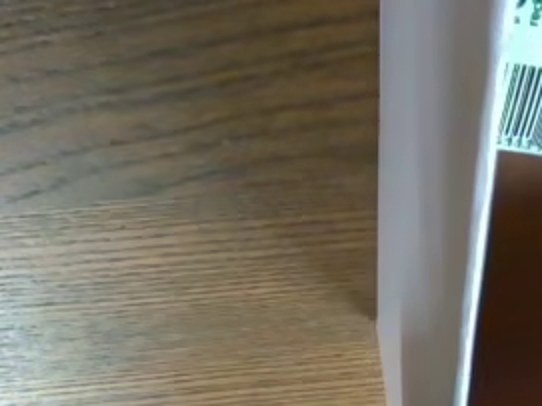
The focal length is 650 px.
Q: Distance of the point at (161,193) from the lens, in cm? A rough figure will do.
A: 16
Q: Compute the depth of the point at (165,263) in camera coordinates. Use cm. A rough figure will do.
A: 16
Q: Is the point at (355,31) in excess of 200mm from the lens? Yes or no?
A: No
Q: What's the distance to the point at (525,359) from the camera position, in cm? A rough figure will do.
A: 17
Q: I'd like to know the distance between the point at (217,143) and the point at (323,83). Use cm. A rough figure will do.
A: 3
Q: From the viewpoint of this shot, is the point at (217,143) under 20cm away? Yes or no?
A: Yes
